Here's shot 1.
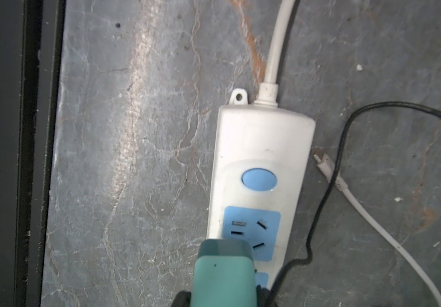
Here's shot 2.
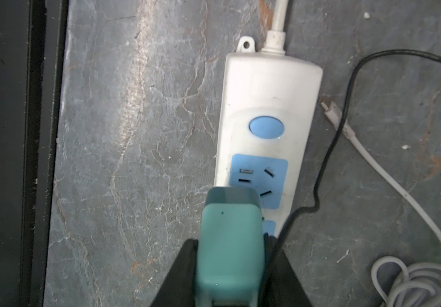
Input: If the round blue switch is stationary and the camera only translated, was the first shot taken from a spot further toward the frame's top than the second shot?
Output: yes
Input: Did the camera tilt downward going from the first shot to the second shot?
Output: yes
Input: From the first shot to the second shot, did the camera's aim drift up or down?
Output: down
